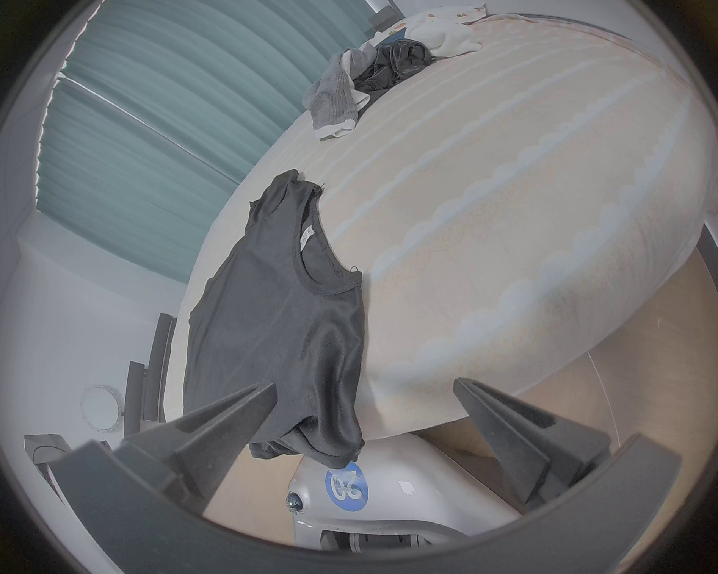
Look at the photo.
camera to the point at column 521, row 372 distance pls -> Roughly 8.2 cm.
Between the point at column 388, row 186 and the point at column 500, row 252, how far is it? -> Roughly 13.1 cm.
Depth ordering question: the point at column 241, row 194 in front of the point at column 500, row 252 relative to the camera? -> Nope.
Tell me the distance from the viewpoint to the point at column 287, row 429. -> Roughly 14.0 cm.
